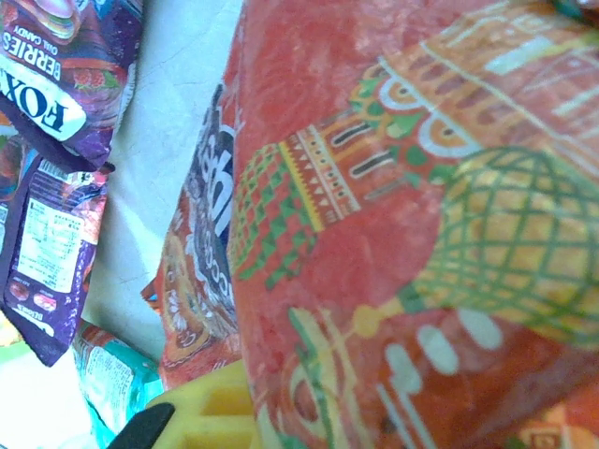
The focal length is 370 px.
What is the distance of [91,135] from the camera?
242mm

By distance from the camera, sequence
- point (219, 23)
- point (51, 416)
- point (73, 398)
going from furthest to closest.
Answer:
point (51, 416) → point (73, 398) → point (219, 23)

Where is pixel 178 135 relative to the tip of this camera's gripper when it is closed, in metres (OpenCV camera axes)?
(-0.075, -0.092, 0.139)

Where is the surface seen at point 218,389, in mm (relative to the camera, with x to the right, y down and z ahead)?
(-15, 31, 70)

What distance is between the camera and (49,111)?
0.809 ft

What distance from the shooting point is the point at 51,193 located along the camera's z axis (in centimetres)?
26.4

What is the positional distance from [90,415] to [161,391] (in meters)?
0.156

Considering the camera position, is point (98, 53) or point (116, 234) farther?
point (116, 234)

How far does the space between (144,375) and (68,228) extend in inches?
4.65

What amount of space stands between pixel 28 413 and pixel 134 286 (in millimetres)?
325

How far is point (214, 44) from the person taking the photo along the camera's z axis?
0.205 m

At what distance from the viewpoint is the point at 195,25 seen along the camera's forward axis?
0.689 feet

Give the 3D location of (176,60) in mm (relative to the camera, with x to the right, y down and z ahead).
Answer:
(-72, -101, 222)

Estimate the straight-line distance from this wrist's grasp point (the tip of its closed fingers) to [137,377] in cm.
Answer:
20.3

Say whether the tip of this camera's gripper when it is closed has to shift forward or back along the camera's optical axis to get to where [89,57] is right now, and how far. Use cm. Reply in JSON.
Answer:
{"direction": "forward", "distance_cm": 13.1}

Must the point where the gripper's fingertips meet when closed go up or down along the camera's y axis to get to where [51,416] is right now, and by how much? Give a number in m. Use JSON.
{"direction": "down", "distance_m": 0.185}

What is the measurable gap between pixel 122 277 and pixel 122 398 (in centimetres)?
9.0

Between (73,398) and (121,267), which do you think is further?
(73,398)

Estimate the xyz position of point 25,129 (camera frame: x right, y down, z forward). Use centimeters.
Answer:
(-18.8, -6.7, 25.5)

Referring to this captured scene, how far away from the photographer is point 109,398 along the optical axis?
0.260 meters

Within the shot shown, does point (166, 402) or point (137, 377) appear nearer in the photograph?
point (166, 402)

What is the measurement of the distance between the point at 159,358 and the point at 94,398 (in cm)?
5.5

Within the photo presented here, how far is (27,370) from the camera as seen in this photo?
17.09 inches

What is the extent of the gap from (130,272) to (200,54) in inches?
6.75

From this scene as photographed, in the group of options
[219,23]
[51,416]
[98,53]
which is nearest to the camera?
[219,23]

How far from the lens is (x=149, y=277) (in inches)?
10.78

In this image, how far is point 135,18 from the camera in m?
0.215
